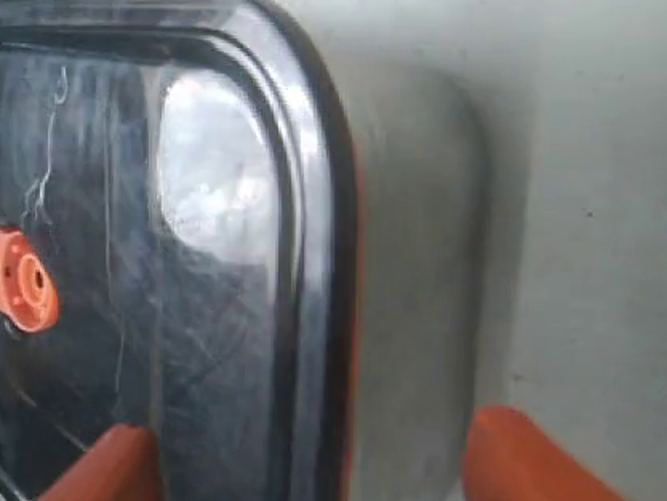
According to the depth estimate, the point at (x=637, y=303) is 16.7 cm from the camera.
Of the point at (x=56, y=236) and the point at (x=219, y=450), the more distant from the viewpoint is the point at (x=56, y=236).
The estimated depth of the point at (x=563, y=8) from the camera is 17.3 cm.
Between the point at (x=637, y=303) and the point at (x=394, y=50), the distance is 8.9 cm.
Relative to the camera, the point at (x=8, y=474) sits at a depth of 24.6 cm.
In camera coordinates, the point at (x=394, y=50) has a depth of 20.8 cm.
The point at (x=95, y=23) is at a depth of 18.2 cm.
